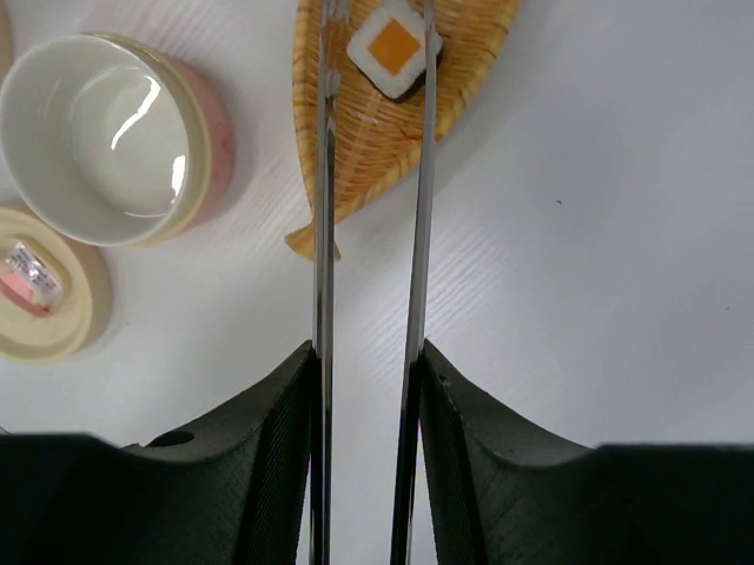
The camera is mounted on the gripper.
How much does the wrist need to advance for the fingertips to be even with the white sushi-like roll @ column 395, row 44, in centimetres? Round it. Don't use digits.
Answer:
Seventeen centimetres.
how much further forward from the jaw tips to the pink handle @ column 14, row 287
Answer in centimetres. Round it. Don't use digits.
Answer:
Twelve centimetres.
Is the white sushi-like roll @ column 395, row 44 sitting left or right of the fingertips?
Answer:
Right.
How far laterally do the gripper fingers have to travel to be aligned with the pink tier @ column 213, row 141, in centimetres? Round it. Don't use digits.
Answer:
Nine centimetres to the left.
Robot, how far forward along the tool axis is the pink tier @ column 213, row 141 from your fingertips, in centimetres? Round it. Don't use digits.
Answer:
Fifteen centimetres.
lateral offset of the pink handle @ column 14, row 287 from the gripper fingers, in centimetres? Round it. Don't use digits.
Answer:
Twenty-five centimetres to the left.
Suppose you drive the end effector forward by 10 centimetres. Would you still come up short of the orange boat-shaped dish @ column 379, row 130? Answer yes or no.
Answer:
Yes.
